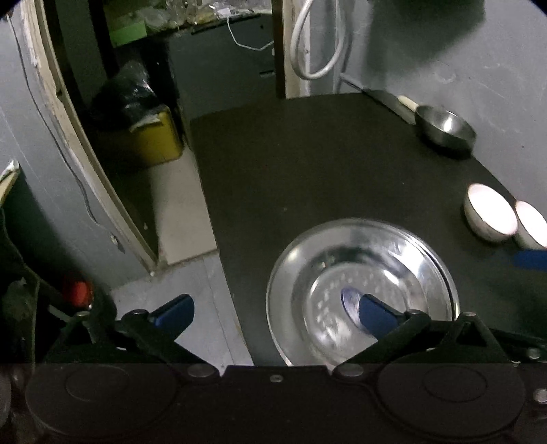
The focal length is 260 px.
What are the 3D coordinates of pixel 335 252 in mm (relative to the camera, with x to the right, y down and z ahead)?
(54, 15, 231)

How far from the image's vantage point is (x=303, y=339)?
0.586 feet

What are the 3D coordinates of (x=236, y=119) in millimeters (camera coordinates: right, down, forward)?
(-76, -220, 442)

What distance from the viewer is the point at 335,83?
69.1cm

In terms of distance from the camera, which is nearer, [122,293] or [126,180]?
[122,293]

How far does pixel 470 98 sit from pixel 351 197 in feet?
1.150

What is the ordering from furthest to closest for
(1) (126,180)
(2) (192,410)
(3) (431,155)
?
1. (1) (126,180)
2. (3) (431,155)
3. (2) (192,410)

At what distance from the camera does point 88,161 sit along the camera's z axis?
2.051 feet

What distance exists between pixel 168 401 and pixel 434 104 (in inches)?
24.21

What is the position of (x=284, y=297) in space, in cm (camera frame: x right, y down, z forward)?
(0.6, 4.8, 19.7)

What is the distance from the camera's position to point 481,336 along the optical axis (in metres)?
0.068

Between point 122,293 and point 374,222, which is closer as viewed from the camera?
point 374,222

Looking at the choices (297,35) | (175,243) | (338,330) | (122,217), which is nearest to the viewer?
(338,330)

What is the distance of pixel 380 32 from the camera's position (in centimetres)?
44.6

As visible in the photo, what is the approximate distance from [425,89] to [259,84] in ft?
2.623

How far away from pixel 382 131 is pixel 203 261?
3.177ft

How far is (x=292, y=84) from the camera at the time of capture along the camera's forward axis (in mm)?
742

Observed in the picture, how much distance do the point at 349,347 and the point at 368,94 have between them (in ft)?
1.838

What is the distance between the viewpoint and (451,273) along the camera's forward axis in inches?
9.18

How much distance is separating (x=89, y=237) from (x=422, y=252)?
1.060m

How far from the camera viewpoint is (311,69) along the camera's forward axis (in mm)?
682

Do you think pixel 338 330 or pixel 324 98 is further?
pixel 324 98

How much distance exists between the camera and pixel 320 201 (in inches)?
11.91
